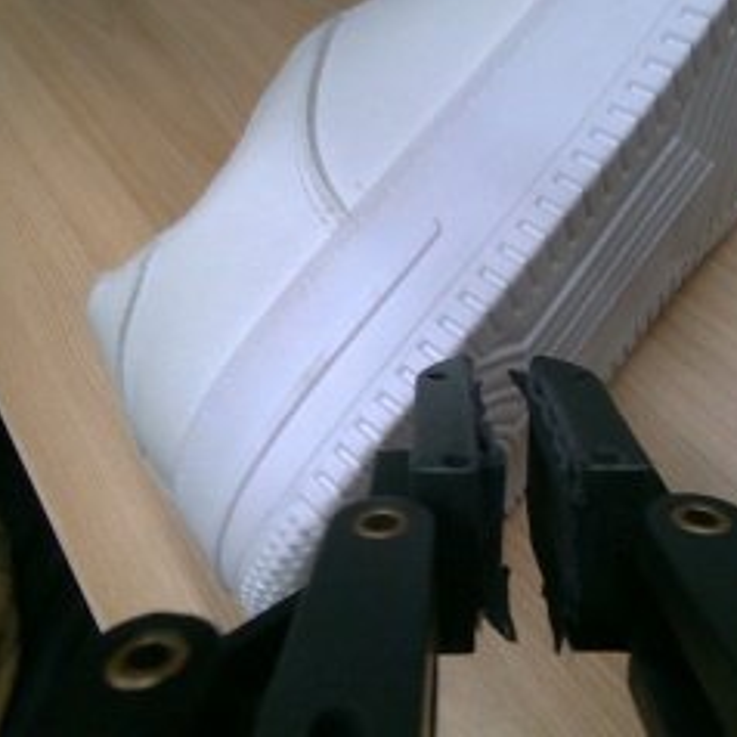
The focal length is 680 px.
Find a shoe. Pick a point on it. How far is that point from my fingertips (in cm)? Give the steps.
Where the fingertips would meet: pixel (498, 404), depth ≈ 11.2 cm
Shoe: pixel (512, 150), depth ≈ 11.6 cm
Ahead = object depth − fingertip depth = 11.6 − 11.2 = 0.4 cm
Right of the fingertips ≈ 0.3 cm
Down from the fingertips ≈ -4.4 cm
Total distance = √(ahead² + right² + down²) = √(0.4² + 0.3² + (-4.4)²) = 4.4 cm
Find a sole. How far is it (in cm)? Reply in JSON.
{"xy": [531, 264], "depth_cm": 11.1}
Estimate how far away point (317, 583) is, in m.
0.061
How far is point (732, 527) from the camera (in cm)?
6.7
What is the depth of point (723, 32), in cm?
11.4
